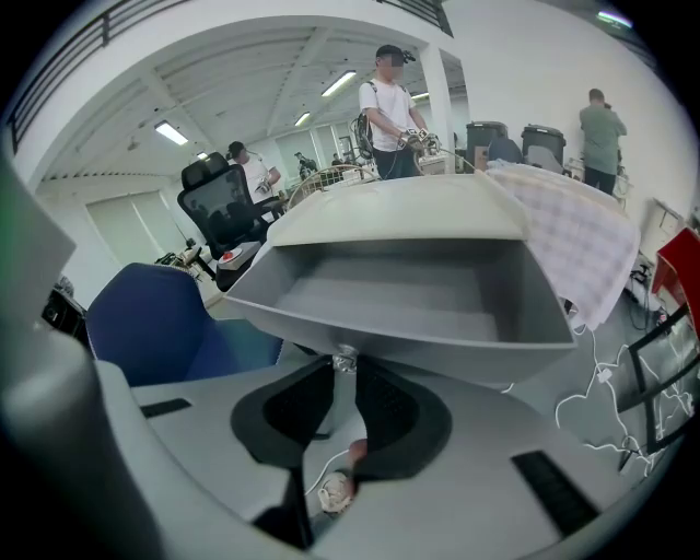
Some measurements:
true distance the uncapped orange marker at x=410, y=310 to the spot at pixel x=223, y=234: No uncapped orange marker visible
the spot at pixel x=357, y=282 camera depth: 16 cm
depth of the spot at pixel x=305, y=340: 12 cm
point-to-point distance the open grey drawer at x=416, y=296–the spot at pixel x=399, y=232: 6 cm
